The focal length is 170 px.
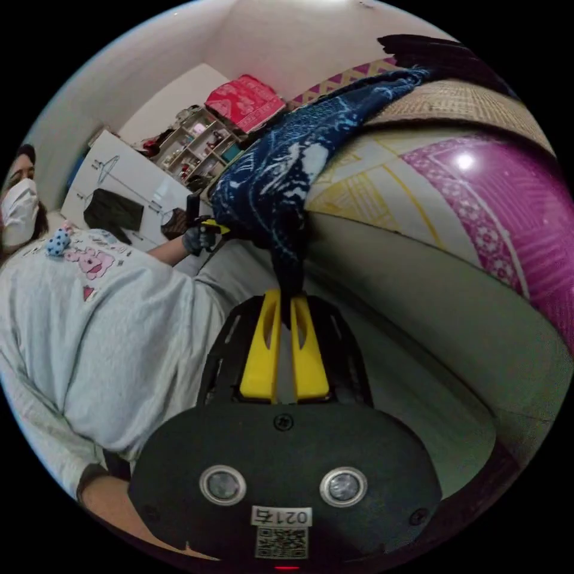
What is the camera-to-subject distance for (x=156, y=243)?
2.040 m

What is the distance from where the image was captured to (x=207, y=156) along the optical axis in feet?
6.620

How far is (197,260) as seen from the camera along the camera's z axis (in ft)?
8.369

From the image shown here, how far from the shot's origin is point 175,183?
5.697 ft

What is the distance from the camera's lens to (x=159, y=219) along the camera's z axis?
1889 mm

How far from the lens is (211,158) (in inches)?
83.92

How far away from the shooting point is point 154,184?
1.583 meters
